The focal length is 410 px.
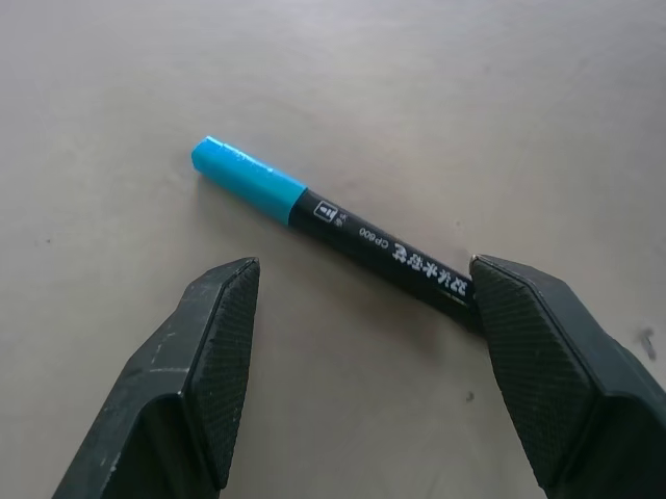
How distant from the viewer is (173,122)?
123mm

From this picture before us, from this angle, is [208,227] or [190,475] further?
[208,227]

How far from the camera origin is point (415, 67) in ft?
0.455

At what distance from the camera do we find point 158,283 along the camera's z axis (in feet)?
0.333

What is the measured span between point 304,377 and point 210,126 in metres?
0.079

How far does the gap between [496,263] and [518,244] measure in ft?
0.057

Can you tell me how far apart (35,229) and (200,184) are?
1.70 inches

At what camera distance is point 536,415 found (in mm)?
72

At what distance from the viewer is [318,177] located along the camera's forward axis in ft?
0.390

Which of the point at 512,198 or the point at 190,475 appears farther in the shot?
the point at 512,198

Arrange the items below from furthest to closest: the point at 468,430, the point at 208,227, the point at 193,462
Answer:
the point at 208,227, the point at 468,430, the point at 193,462

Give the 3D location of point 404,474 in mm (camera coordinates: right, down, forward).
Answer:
(14, 47, 86)

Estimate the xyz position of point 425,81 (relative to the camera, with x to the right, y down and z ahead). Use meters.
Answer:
(0.029, -0.057, 0.136)

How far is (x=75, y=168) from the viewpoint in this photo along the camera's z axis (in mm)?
114

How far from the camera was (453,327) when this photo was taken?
4.01 inches

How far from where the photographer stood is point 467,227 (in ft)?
0.373

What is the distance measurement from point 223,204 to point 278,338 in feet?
0.136

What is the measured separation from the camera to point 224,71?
0.433ft

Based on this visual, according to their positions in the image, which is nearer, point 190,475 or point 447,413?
point 190,475

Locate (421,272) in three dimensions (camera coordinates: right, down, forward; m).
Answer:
(0.021, 0.005, 0.102)

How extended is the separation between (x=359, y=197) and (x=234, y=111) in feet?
0.156

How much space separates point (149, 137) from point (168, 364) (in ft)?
0.273

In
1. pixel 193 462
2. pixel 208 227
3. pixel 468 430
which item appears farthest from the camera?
pixel 208 227
